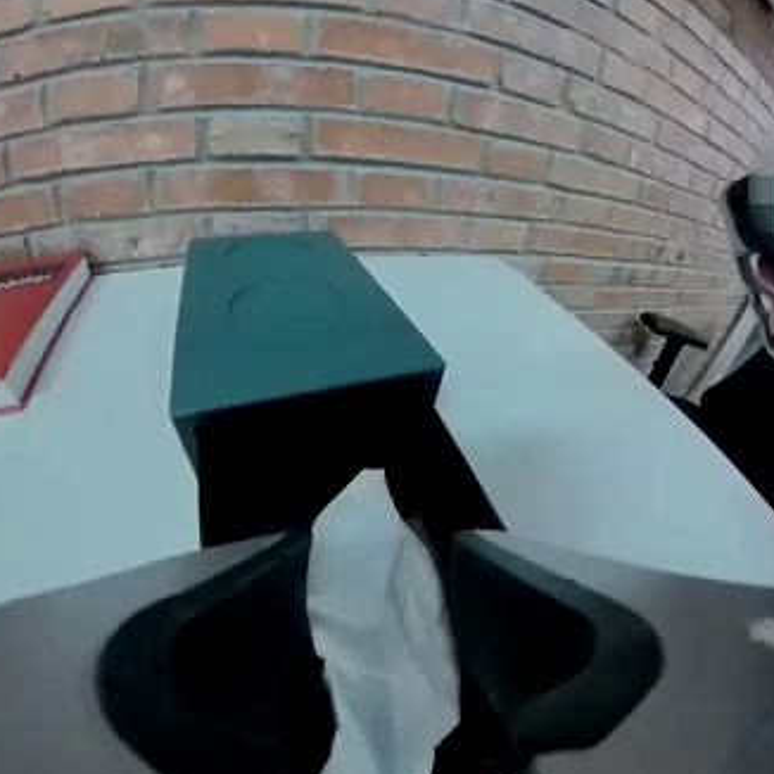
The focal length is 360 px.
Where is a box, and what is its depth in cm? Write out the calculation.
Pixel: (305, 381)
Endpoints: (173, 398), (434, 349)
Span in pixels = √((434 − 173)² + (398 − 349)²) = 266 px
Real span ≈ 14.9 cm
Distance from the camera = focal length × real span ÷ span in pixels = 360 × 14.9 ÷ 266 = 20.2 cm
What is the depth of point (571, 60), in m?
0.386
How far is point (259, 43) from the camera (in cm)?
30.4
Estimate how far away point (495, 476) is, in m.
0.236
